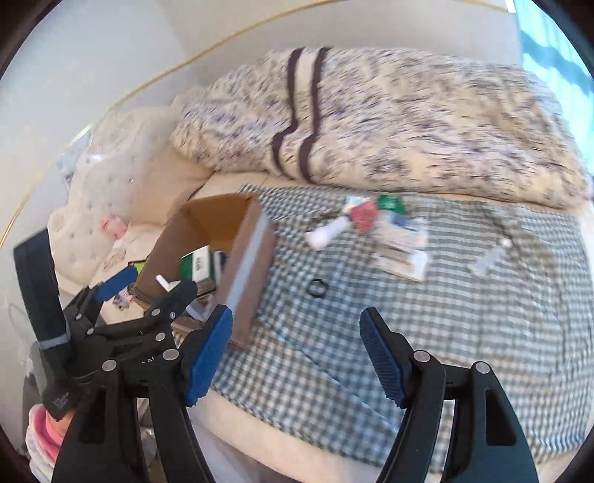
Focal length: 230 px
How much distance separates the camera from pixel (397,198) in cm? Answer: 49.6
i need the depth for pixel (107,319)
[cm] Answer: 60.1
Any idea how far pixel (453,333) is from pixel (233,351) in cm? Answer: 39.8
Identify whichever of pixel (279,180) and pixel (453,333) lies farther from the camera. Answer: pixel (279,180)
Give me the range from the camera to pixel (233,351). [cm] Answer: 40.4
